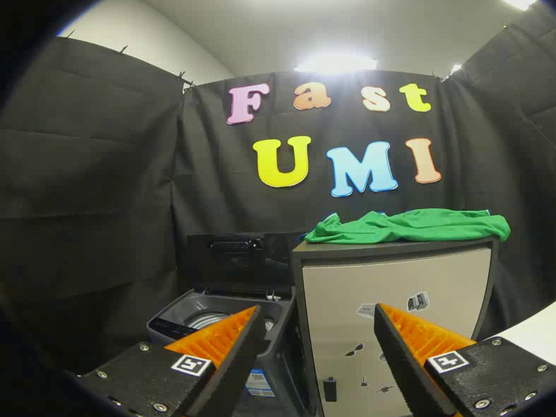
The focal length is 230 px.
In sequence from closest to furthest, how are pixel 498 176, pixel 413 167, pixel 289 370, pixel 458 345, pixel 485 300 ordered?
1. pixel 458 345
2. pixel 485 300
3. pixel 289 370
4. pixel 498 176
5. pixel 413 167

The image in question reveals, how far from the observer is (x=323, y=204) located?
1197mm

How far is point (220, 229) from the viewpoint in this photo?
47.77 inches

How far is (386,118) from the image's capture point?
1154mm

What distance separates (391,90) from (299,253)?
1387mm

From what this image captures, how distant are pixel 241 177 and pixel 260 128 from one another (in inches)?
13.97

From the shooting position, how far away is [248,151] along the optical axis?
129.2 cm

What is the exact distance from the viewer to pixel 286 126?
1.28 m

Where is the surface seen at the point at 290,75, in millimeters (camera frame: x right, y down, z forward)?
(37, -1004, 1302)

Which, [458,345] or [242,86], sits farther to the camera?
[242,86]

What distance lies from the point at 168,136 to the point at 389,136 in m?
1.30

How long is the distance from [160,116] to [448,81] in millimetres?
1885

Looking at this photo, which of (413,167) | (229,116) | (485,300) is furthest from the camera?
(229,116)

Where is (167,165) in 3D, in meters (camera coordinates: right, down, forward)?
(-0.645, -0.281, 1.211)

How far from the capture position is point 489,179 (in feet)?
2.67

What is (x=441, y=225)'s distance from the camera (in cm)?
38.0

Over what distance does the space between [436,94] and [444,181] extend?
2.344ft

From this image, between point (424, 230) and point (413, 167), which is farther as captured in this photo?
point (413, 167)

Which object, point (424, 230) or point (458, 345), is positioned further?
point (424, 230)

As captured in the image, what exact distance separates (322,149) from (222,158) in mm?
562

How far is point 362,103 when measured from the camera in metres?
1.20

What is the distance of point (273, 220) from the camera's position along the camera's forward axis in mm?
1221

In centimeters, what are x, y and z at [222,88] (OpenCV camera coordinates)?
(-41.6, -91.9, 135.1)
